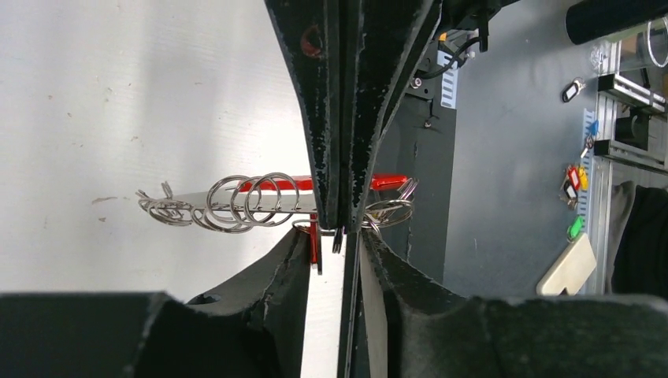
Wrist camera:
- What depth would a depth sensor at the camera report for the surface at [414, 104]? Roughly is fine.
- From the lens, the surface at [414, 104] is about 434 mm away.
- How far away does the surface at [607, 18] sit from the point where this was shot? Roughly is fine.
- Looking through the camera, the surface at [607, 18] is about 552 mm away.
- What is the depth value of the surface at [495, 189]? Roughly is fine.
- The surface at [495, 189] is at a depth of 512 mm.
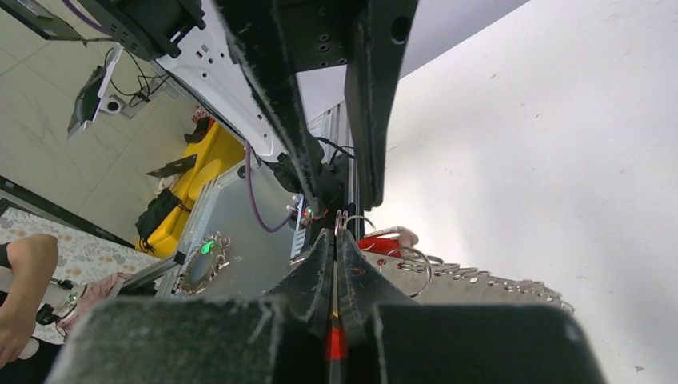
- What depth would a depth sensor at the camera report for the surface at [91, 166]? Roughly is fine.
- From the lens, the surface at [91, 166] is about 2471 mm away.
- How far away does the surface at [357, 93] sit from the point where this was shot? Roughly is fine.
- Looking through the camera, the surface at [357, 93] is about 140 mm away.
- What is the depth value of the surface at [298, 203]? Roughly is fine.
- The surface at [298, 203] is at a depth of 666 mm.
